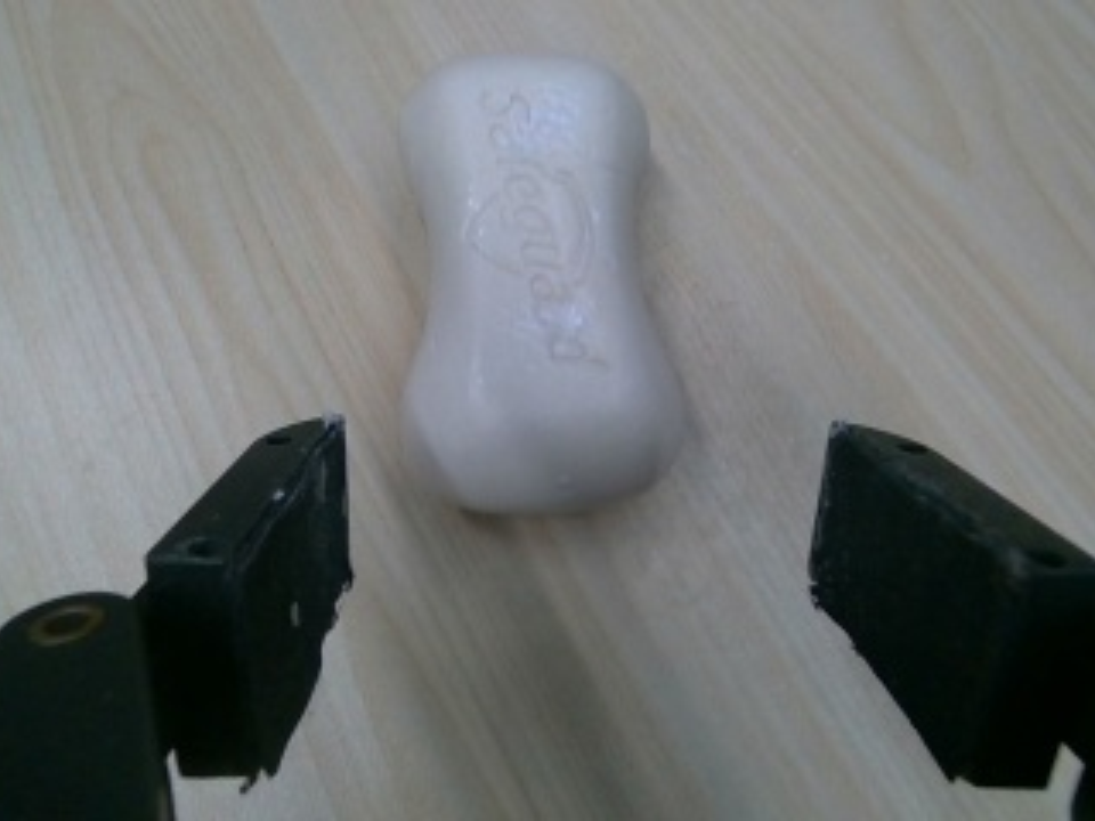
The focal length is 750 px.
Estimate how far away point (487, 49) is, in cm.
17.9
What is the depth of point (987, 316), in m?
0.169
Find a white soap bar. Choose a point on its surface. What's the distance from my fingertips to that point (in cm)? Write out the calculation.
Where the fingertips would meet: at (567, 453), depth: about 11.2 cm
White soap bar: at (542, 391), depth: about 12.5 cm
Ahead = object depth - fingertip depth = 12.5 - 11.2 = 1.3 cm
Right of the fingertips: about -0.3 cm
Down from the fingertips: about -1.0 cm
Total distance = sqrt(ahead^2 + right^2 + down^2) = sqrt(1.3^2 + (-0.3)^2 + (-1.0)^2) = 1.7 cm
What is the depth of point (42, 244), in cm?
16.0
